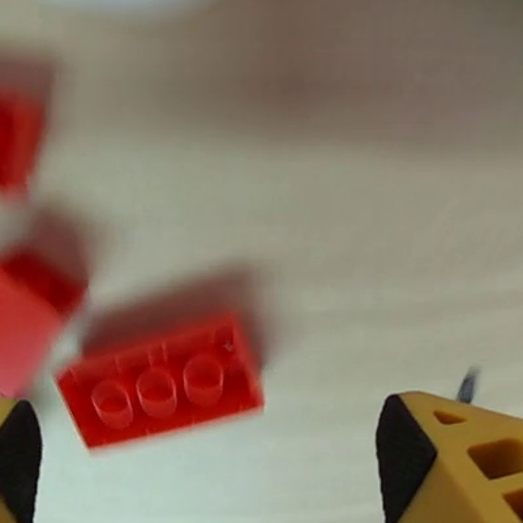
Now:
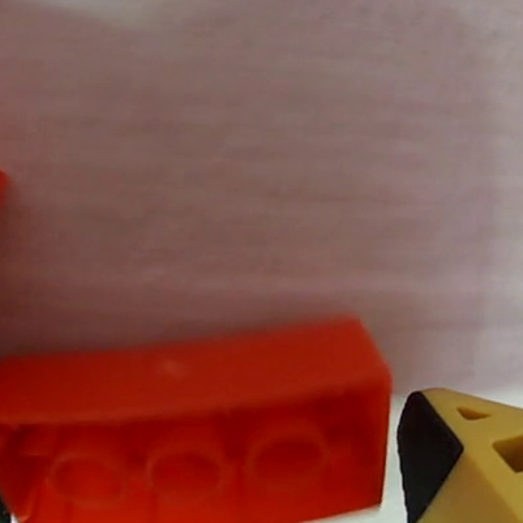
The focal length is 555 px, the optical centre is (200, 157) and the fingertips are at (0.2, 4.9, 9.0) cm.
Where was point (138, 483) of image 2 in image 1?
[140, 394]
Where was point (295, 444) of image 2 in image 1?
[205, 366]
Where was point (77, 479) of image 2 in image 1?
[105, 397]
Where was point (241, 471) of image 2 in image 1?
[182, 386]
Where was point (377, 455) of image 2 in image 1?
[252, 374]
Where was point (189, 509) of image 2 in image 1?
[166, 409]
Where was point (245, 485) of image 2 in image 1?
[186, 395]
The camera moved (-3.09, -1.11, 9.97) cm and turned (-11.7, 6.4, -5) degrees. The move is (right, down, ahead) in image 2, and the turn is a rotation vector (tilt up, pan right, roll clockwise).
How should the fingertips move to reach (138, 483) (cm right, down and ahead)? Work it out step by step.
Same point in image 1: (140, 394)
Lens distortion: small
With the camera's turn undone = (140, 394) rotated by (11.7, -6.4, 5) degrees = (67, 264)
Disparity in y = 264 - 483 = -219 px
Pixels from centre = 264 - 157 = 107 px
Depth = (focal length * move down - pixels from centre * move ahead) / disparity = (555 * (-1.11) - 107 * 9.97) / (-219) = (-616.05 - 1066.79) / (-219) = -1682.84 / (-219) = 7.7 cm
Right of the camera ~ -1.0 cm
Down from the camera ~ 5.3 cm
Offset = (right, down, depth) - fingertips = (-1.0, 5.3, 7.7) - (0.2, 4.9, 9.0) = (-1.2, 0.4, -1.3) cm
Between the fingers? yes
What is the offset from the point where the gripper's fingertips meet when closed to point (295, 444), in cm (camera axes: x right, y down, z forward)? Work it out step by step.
Same point in image 1: (205, 366)
Lens distortion: small
With the camera's turn undone = (205, 366) rotated by (11.7, -6.4, 5) degrees = (131, 242)
Disparity in y = 242 - 444 = -202 px
Pixels from centre = 242 - 157 = 85 px
Depth = (focal length * move down - pixels from centre * move ahead) / disparity = (555 * (-1.11) - 85 * 9.97) / (-202) = (-616.05 - 847.45) / (-202) = -1463.5 / (-202) = 7.2 cm
Right of the camera ~ 1.4 cm
Down from the camera ~ 4.2 cm
Offset = (right, down, depth) - fingertips = (1.4, 4.2, 7.2) - (0.2, 4.9, 9.0) = (1.2, -0.7, -1.8) cm
Between the fingers? maybe
